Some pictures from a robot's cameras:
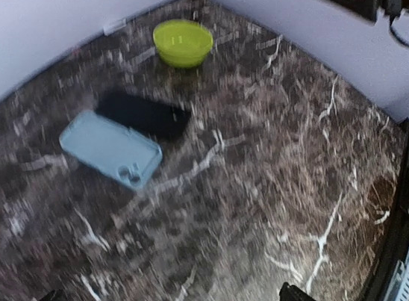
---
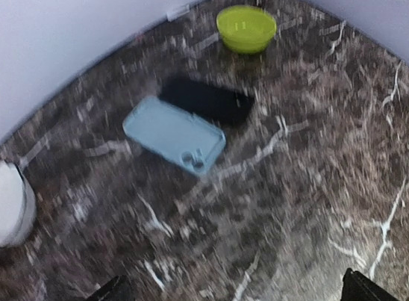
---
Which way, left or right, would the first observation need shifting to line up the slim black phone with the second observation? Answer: right
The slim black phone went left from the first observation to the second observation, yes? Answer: no
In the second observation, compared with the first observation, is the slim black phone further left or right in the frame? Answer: right
